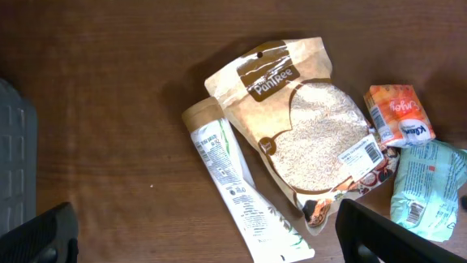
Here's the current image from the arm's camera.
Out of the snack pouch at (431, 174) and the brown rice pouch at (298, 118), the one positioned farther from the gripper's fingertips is the snack pouch.
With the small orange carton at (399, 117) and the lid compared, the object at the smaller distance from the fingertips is the lid.
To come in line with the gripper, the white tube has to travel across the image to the left.
